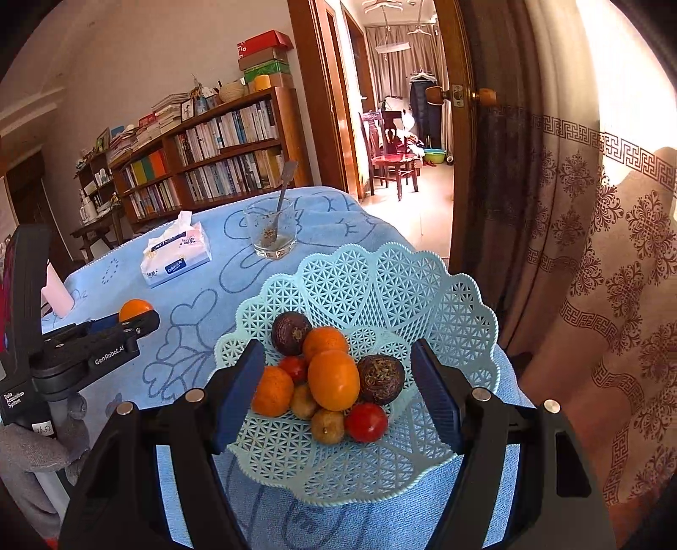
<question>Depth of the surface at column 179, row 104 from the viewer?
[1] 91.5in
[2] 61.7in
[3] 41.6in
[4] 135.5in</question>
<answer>3</answer>
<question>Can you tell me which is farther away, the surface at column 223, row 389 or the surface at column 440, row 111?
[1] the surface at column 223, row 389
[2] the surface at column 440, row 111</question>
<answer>2</answer>
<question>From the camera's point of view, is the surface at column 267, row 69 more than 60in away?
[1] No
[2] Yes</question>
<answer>1</answer>
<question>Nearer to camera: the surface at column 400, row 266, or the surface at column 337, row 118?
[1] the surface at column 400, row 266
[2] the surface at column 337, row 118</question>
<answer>1</answer>
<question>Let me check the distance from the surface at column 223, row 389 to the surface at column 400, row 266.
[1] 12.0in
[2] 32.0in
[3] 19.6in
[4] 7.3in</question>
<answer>4</answer>
